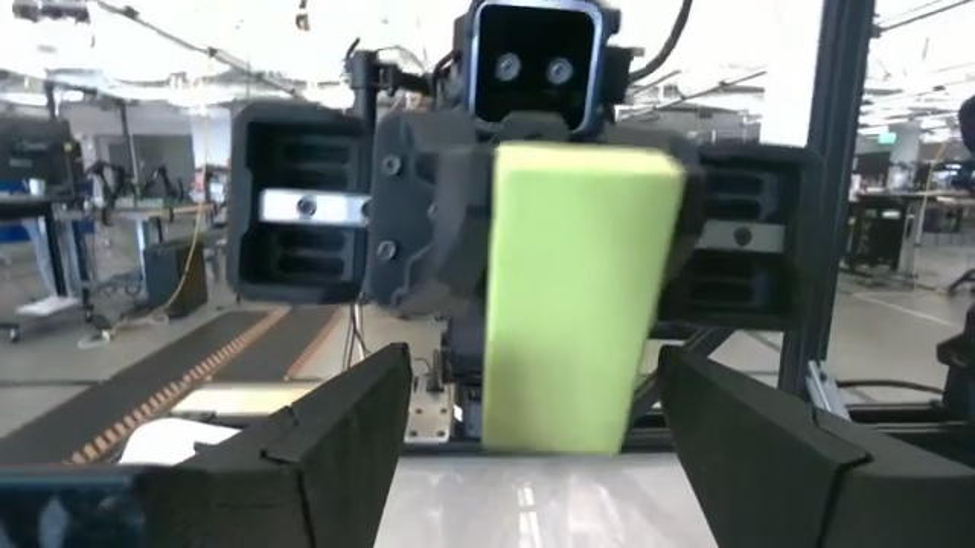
Prompt: What's the camera depth reading for the light green block at pixel [576, 297]? Roughly is fine. Don't use digits.
Response: nine centimetres

